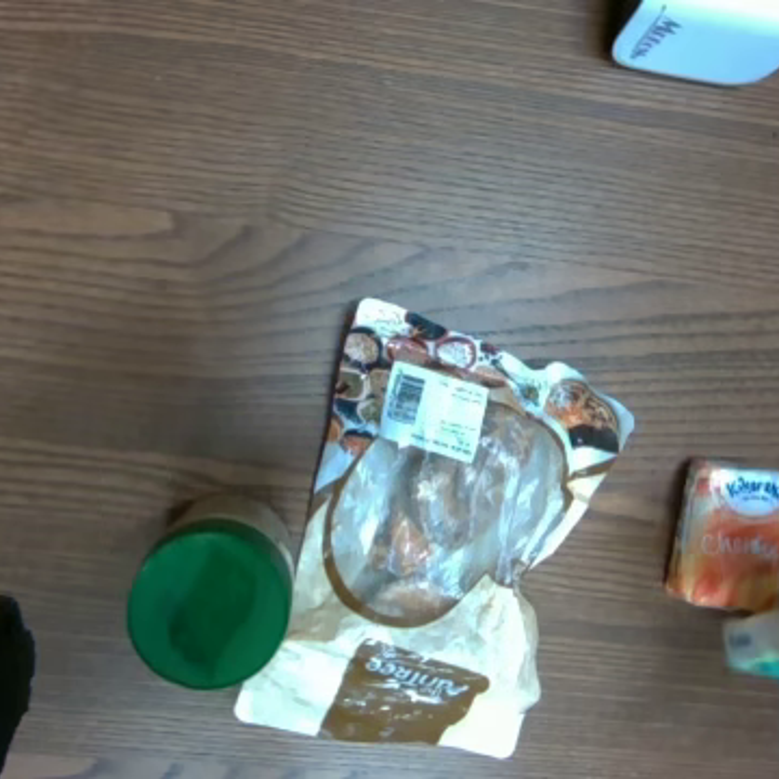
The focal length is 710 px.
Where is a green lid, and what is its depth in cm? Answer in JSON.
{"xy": [213, 583], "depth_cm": 28.3}
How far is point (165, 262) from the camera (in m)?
0.36
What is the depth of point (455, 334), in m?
0.35
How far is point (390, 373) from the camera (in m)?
0.35
